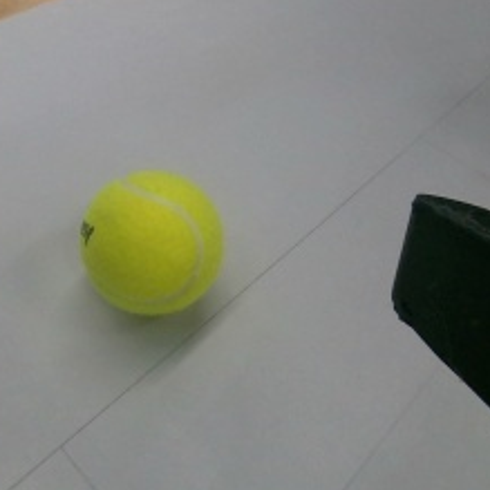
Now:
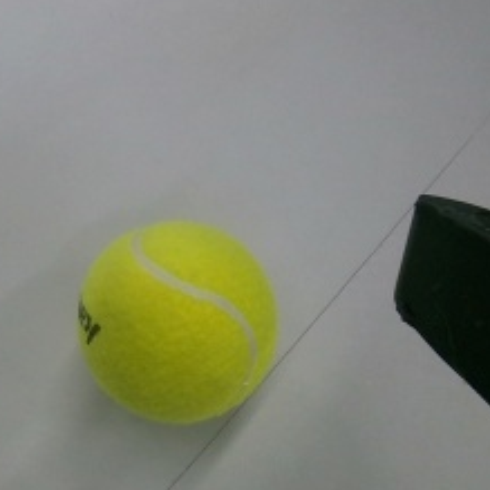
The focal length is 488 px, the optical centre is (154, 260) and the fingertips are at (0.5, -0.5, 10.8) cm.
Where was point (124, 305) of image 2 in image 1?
[109, 209]
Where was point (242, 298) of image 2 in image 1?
[191, 208]
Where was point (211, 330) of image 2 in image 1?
[167, 222]
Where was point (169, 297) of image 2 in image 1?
[140, 201]
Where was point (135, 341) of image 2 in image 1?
[116, 231]
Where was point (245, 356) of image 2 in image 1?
[192, 246]
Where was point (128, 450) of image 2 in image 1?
[113, 348]
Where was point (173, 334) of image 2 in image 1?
[142, 224]
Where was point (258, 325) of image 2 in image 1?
[203, 228]
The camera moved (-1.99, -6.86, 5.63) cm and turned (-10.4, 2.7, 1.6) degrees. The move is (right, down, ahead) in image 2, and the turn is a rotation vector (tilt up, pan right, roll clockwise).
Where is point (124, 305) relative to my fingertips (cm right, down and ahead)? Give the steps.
Match in image 1: (109, 209)
Lens distortion: small
Without the rotation = (109, 209) rotated by (10.4, -2.7, -1.6) degrees = (81, 118)
Disparity in y = 118 - 305 = -187 px
Pixels from centre = 118 - 260 = -142 px
Depth = (focal length · move down - pixels from centre · move ahead) / disparity = (488 · (-6.86) - (-142) · 5.63) / (-187) = (-3347.68 - (-799.46)) / (-187) = -2548.22 / (-187) = 13.6 cm
Right of the camera = (x - centre x) · depth / focal length = (124 - 154) · 13.6 / 488 = -0.8 cm
Down from the camera = (y - centre y) · depth / focal length = (305 - 260) · 13.6 / 488 = 1.3 cm
Offset = (right, down, depth) - fingertips = (-0.8, 1.3, 13.6) - (0.5, -0.5, 10.8) = (-1.3, 1.8, 2.8) cm
Would the fingertips close on that exact spot? no
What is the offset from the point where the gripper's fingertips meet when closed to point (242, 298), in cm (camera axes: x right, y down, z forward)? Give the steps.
Match in image 1: (191, 208)
Lens distortion: small
Without the rotation = (191, 208) rotated by (10.4, -2.7, -1.6) degrees = (166, 115)
Disparity in y = 115 - 298 = -183 px
Pixels from centre = 115 - 260 = -145 px
Depth = (focal length · move down - pixels from centre · move ahead) / disparity = (488 · (-6.86) - (-145) · 5.63) / (-183) = (-3347.68 - (-816.35)) / (-183) = -2531.33 / (-183) = 13.8 cm
Right of the camera = (x - centre x) · depth / focal length = (242 - 154) · 13.8 / 488 = 2.5 cm
Down from the camera = (y - centre y) · depth / focal length = (298 - 260) · 13.8 / 488 = 1.1 cm
Offset = (right, down, depth) - fingertips = (2.5, 1.1, 13.8) - (0.5, -0.5, 10.8) = (2.0, 1.6, 3.0) cm
Would the fingertips close on that exact spot? no
